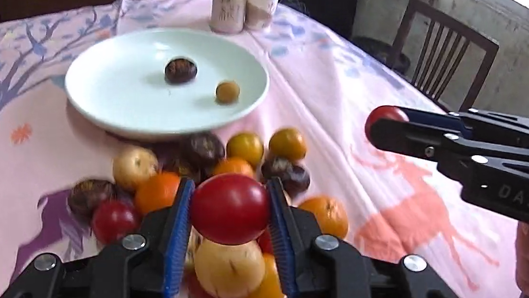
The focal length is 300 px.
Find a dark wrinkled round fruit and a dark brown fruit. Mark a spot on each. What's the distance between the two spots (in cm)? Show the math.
Dark wrinkled round fruit: pixel (181, 69), depth ≈ 37.4 cm
Dark brown fruit: pixel (295, 178), depth ≈ 25.3 cm
Offset in the image plane ≈ 16.6 cm
Depth offset = 37.4 - 25.3 = 12.1 cm
Distance = √(offset in the image plane² + depth offset²) = √(16.6² + 12.1²) = 20.5 cm
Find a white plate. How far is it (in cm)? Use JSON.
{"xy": [117, 85], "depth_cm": 36.6}
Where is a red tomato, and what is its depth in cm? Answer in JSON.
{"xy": [229, 206], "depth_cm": 10.1}
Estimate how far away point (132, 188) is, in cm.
23.2
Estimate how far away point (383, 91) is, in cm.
42.6
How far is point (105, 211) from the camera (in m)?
0.191
